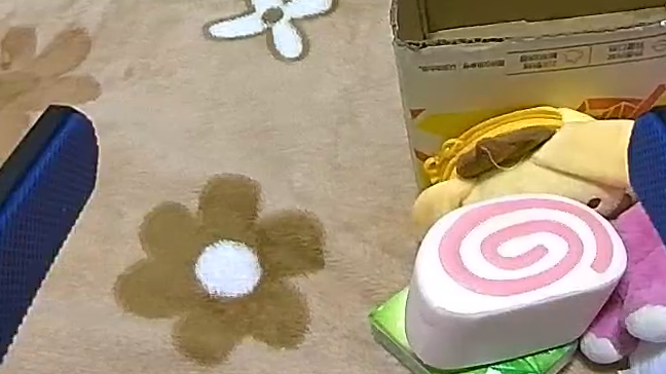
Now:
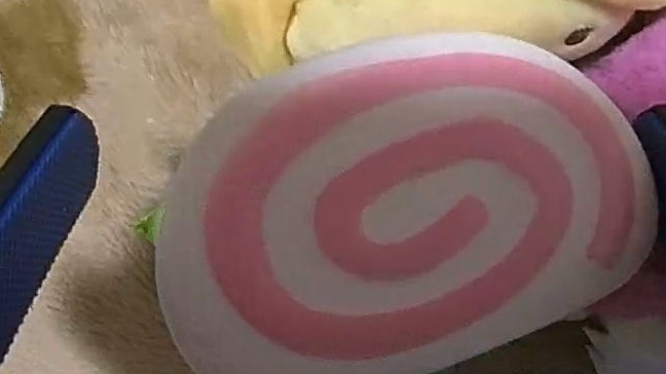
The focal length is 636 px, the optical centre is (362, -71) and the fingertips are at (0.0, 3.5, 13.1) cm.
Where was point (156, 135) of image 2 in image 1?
[369, 286]
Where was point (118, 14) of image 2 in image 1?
[343, 227]
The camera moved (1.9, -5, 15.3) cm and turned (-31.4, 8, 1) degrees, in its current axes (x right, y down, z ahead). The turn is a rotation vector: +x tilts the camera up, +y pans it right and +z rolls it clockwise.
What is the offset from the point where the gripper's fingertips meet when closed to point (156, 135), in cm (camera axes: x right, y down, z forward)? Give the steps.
In image 1: (369, 286)
Lens distortion: too large to triangulate
Estimated depth ≈ 16.3 cm
Right of the camera ≈ -5.7 cm
Down from the camera ≈ 5.7 cm
Offset = (right, down, depth) − fingertips = (-5.7, 5.7, 16.3) − (0.0, 3.5, 13.1) = (-5.7, 2.2, 3.2) cm
Between the fingers? no
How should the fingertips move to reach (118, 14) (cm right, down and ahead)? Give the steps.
In image 1: (343, 227)
Lens distortion: too large to triangulate
Estimated depth ≈ 17.9 cm
Right of the camera ≈ -7.3 cm
Down from the camera ≈ 2.5 cm
Offset = (right, down, depth) − fingertips = (-7.3, 2.5, 17.9) − (0.0, 3.5, 13.1) = (-7.3, -1.0, 4.8) cm
Between the fingers? no
